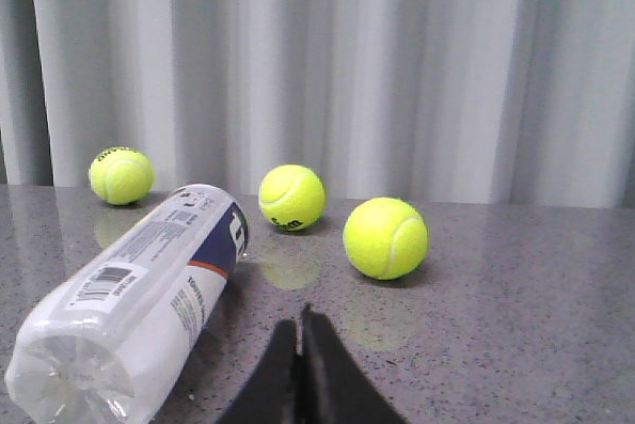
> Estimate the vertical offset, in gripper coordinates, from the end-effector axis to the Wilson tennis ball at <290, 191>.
down 8.9 cm
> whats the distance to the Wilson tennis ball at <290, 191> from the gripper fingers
39.7 cm
